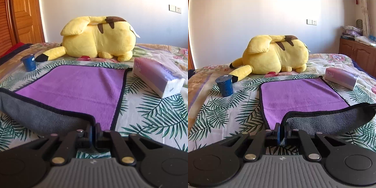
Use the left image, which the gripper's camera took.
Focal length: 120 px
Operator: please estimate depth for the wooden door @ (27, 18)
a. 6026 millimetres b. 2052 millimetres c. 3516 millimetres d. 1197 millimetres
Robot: d
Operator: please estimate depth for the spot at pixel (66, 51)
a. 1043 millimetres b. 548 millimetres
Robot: b
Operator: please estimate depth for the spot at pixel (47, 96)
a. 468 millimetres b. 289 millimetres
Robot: b
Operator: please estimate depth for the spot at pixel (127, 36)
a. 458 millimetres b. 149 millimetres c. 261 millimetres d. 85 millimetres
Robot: a
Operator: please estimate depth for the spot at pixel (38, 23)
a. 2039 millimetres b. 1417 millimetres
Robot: b
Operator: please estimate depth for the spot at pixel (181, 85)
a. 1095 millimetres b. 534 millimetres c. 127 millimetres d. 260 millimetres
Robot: d
